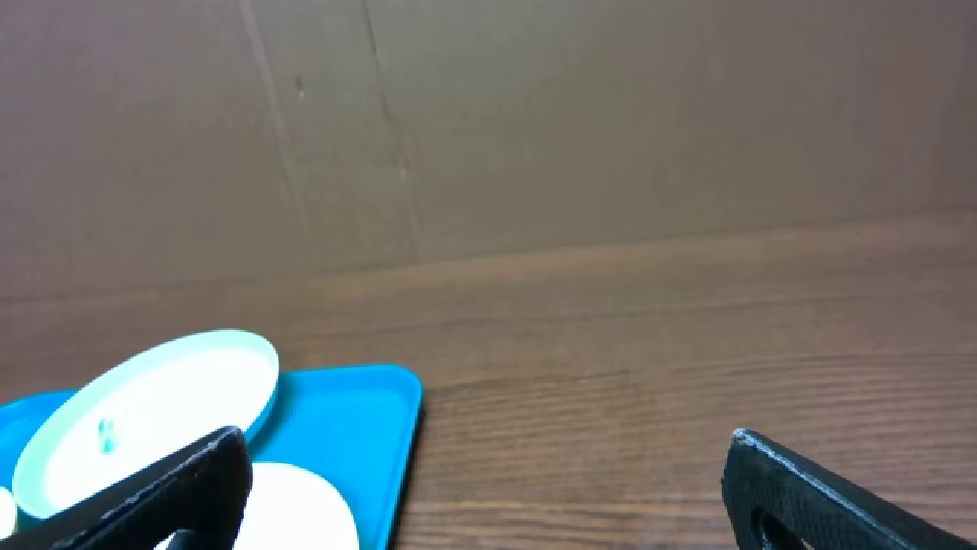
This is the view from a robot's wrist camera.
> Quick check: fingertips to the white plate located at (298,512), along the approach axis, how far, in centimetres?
14.6cm
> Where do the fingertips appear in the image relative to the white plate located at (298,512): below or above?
above
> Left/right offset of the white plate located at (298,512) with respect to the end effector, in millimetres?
left by 117mm
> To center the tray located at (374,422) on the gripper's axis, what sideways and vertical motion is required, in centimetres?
left by 8.6cm, down by 19.2cm
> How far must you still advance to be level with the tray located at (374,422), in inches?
8.9in
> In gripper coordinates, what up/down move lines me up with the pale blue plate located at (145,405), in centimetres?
down by 20.8cm
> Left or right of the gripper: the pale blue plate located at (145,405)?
left
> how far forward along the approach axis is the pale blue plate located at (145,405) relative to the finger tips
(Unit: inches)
10.4in
